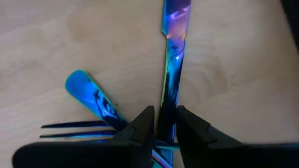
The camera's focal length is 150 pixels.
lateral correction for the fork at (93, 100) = left
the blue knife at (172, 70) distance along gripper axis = 0.6 cm
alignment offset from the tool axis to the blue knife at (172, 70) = 0.5 cm right / 2.8 cm up
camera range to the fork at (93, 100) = 9.9 cm
